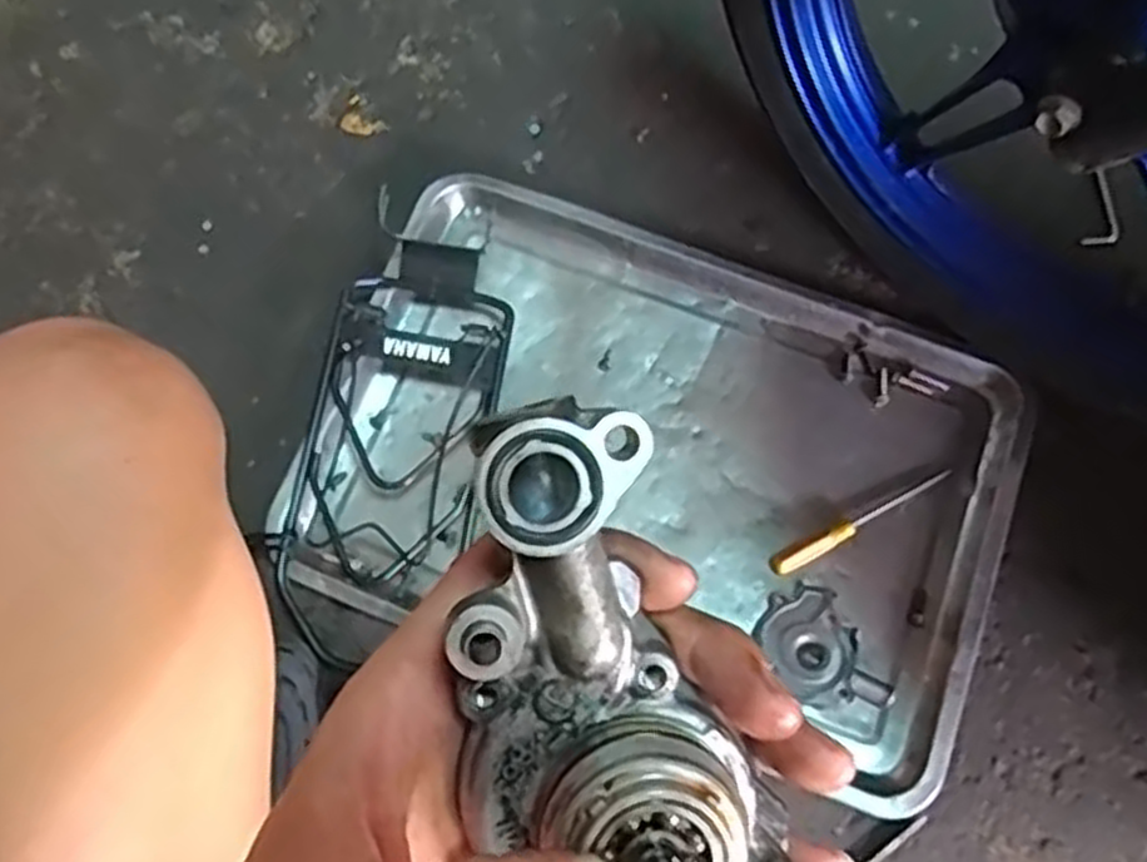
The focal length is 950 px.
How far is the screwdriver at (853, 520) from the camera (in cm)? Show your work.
Edge pixels: (771, 570), (952, 471)
Physical size parallel to the image plane ≈ 14.7 cm
Size in the image = √((952 − 771)² + (570 − 471)²) = 206 px
Distance from the camera = focal length × physical size ÷ size in the image = 950 × 14.7 ÷ 206 = 67.8 cm
